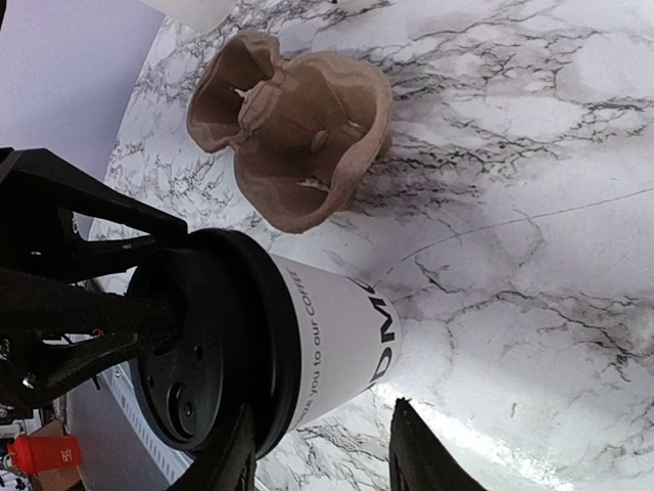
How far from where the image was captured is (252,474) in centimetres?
8.5

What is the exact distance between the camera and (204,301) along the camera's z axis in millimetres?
96

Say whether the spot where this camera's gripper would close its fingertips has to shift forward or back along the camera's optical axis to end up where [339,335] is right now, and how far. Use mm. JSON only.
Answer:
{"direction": "forward", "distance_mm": 27}

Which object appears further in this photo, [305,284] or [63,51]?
[63,51]

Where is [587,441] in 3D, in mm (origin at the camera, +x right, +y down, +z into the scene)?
(126, 93, 114)

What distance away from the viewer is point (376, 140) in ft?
0.533

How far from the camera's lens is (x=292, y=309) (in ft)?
0.338

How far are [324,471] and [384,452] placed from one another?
0.164ft

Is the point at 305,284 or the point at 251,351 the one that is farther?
the point at 305,284

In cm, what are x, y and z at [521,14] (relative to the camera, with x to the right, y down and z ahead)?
(12.4, -13.9, 16.0)

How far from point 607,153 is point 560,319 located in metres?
0.084

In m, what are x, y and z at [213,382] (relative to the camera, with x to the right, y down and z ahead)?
(-0.030, 0.039, 0.091)

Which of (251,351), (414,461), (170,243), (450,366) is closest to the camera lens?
(414,461)

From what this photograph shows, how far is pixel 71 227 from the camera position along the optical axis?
0.131 meters

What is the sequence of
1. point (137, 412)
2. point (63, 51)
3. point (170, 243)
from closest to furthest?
point (170, 243)
point (137, 412)
point (63, 51)

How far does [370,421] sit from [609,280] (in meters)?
0.150

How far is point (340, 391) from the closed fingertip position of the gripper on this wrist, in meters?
0.030

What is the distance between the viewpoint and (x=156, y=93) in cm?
47.6

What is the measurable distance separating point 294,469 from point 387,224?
0.180 metres

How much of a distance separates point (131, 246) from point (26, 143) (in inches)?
23.56

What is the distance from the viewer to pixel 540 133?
0.152m

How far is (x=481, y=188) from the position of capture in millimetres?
170

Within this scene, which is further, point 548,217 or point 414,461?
point 548,217

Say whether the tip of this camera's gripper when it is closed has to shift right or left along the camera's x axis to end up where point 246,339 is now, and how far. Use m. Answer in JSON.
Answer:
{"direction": "left", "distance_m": 0.021}

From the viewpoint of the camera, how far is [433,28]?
198 millimetres

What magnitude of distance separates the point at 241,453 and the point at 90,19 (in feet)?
2.501

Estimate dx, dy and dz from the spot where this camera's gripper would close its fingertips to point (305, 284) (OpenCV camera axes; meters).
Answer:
(-0.006, -0.038, 0.023)
